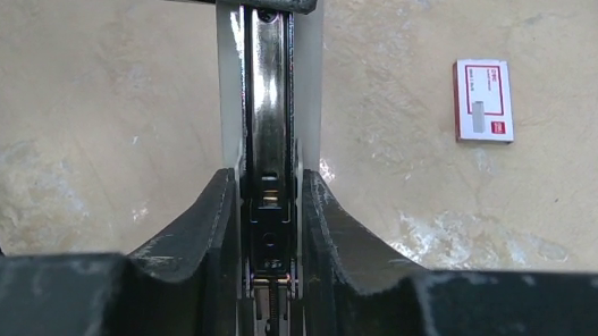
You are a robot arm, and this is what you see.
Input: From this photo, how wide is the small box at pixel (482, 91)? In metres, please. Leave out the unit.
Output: 0.041
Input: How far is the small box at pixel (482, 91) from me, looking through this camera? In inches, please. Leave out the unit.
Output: 13.7
